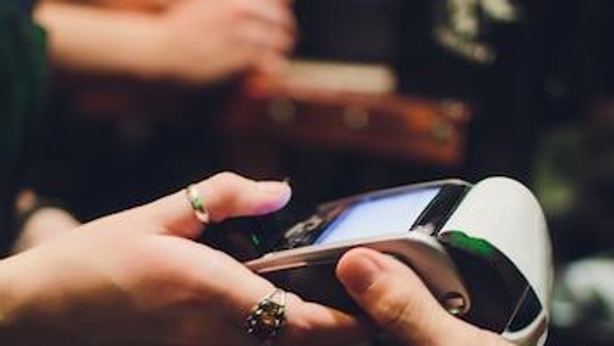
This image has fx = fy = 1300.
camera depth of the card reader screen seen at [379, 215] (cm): 59.1
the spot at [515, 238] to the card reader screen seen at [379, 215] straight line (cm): 6.8
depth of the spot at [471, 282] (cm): 56.0
